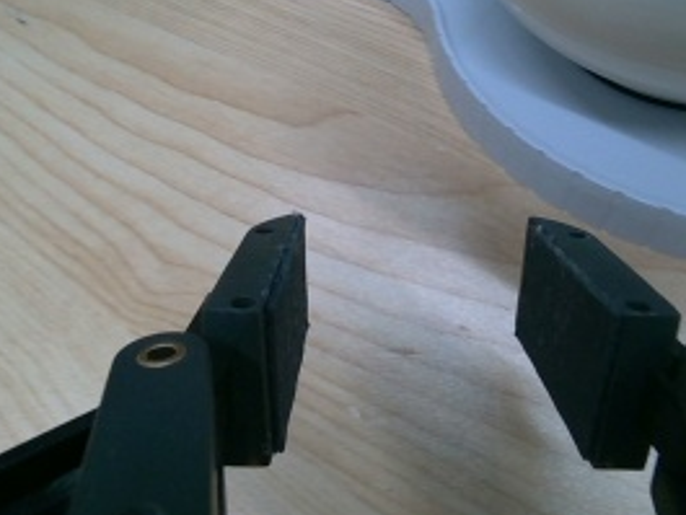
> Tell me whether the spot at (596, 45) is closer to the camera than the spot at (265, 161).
Yes.
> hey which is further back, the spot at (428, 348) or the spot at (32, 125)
The spot at (32, 125) is the more distant one.
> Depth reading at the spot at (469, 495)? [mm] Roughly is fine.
About 109 mm from the camera.
